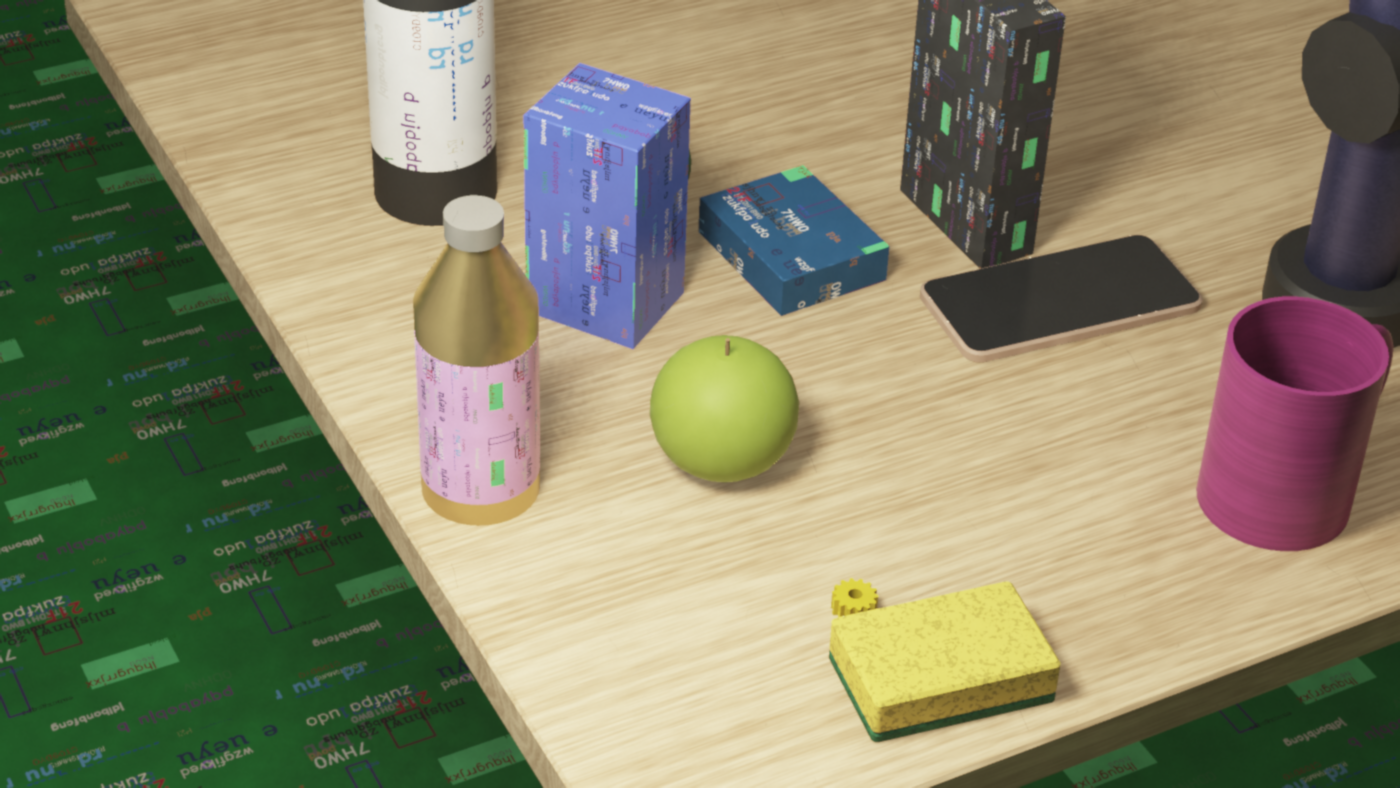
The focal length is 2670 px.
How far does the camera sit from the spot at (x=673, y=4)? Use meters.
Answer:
About 1.83 m
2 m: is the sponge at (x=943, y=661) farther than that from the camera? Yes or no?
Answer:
No
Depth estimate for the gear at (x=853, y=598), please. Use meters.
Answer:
About 1.37 m
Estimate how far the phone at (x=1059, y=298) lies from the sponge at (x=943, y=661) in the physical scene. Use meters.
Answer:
About 0.34 m
